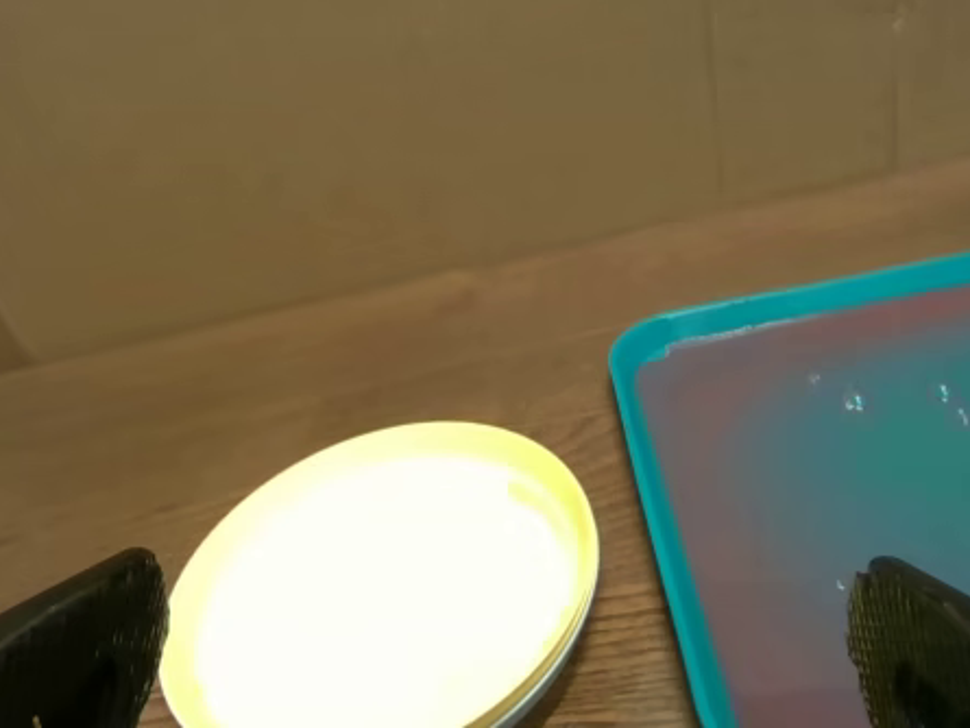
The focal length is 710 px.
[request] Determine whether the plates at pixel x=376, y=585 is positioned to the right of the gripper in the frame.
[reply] no
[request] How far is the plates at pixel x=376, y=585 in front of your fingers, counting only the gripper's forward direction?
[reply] Roughly 0.166 m.
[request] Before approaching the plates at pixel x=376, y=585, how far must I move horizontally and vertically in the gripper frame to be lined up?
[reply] 0.061 m left / 0.168 m down.
